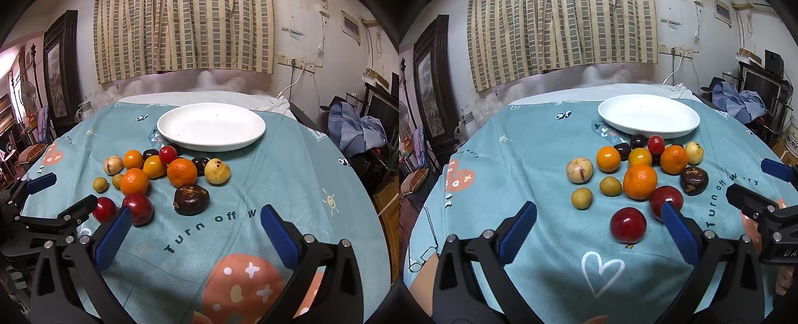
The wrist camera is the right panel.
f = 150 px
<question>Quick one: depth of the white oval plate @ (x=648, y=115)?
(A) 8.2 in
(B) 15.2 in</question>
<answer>(B) 15.2 in</answer>
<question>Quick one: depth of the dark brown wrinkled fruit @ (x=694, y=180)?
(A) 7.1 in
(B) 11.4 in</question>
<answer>(A) 7.1 in</answer>
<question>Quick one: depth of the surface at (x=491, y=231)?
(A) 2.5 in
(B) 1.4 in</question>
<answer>(A) 2.5 in</answer>
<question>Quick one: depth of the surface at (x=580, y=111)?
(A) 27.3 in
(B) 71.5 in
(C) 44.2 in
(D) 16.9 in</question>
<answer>(D) 16.9 in</answer>
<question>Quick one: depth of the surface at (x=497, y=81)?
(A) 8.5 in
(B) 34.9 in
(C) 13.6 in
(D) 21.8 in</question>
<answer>(B) 34.9 in</answer>
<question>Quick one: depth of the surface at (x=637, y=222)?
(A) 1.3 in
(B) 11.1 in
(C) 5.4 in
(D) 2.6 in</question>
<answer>(C) 5.4 in</answer>
